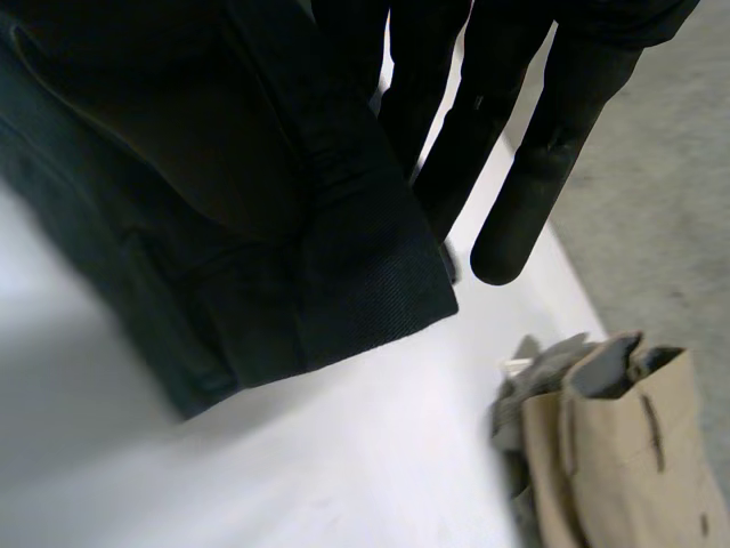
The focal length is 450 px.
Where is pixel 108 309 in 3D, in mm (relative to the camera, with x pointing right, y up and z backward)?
(-114, -18, -202)

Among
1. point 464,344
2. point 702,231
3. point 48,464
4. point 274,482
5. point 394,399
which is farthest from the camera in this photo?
point 702,231

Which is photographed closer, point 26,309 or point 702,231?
point 26,309

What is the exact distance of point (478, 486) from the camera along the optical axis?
0.324 meters

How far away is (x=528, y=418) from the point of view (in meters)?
0.322

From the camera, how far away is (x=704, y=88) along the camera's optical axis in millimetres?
554

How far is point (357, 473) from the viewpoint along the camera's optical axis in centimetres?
25.8

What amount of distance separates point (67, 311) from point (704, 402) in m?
0.749

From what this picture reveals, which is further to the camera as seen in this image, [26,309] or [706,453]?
[706,453]

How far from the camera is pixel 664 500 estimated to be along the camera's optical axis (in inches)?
11.24

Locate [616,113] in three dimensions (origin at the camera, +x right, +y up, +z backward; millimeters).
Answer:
(354, 217, -617)

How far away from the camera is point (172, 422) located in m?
0.203

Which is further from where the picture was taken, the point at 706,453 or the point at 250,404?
the point at 706,453

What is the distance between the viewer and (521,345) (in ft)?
1.490

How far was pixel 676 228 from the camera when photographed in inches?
23.49

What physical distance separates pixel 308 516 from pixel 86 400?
121 millimetres

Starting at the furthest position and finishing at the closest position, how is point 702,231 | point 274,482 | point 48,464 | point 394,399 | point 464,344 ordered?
point 702,231 → point 464,344 → point 394,399 → point 274,482 → point 48,464

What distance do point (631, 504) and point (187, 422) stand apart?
0.865 feet

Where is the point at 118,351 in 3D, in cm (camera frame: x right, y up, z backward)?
(-10.8, -3.6, -19.9)

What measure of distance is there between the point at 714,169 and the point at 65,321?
2.289 feet

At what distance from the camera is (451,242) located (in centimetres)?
44.2

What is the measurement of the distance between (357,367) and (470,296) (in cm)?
17.6

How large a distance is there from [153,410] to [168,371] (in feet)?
0.058
